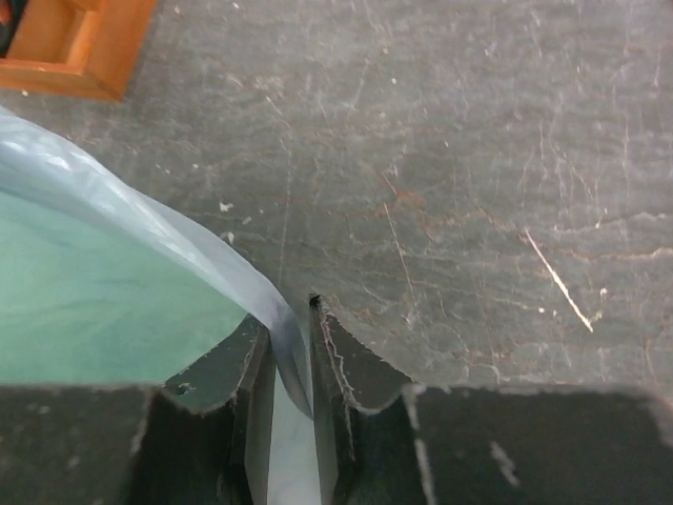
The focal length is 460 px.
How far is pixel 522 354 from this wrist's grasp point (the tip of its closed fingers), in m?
0.183

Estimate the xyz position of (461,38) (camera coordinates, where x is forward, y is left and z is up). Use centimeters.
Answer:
(32.6, -8.7, 15.0)

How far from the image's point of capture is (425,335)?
0.292 m

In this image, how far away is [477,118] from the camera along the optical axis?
311mm

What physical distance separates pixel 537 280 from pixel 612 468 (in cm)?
27.2

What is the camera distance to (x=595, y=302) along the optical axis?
27.4 cm

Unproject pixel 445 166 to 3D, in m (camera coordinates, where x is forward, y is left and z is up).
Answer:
(0.310, -0.072, 0.057)

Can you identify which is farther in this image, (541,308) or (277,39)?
(277,39)

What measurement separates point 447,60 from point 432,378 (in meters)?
0.216

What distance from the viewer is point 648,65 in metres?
0.294

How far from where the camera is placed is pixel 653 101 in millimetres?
289

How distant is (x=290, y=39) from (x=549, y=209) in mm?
231

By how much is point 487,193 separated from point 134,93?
30.7 centimetres

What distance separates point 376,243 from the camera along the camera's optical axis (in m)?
0.310

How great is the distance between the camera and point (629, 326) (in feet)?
0.879

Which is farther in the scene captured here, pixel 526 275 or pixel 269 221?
pixel 269 221

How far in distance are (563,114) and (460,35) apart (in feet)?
0.296

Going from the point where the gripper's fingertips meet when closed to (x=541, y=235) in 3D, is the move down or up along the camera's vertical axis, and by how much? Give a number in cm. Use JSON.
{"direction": "up", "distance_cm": 2.8}

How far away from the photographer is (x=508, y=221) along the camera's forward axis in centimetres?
29.4

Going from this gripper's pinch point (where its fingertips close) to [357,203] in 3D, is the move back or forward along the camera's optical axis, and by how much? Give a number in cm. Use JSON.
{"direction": "forward", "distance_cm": 17.1}

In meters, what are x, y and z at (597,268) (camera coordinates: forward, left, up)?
(0.277, -0.151, -0.010)

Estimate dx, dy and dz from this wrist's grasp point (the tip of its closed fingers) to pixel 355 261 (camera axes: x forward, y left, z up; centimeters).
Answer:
(16.3, -2.7, 1.1)

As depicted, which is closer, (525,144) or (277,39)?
(525,144)

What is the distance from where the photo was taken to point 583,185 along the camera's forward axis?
0.946 ft

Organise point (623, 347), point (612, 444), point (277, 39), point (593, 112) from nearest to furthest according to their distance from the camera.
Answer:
point (612, 444), point (623, 347), point (593, 112), point (277, 39)

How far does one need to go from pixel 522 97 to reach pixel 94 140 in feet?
1.137

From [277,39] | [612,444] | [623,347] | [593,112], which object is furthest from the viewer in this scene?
[277,39]
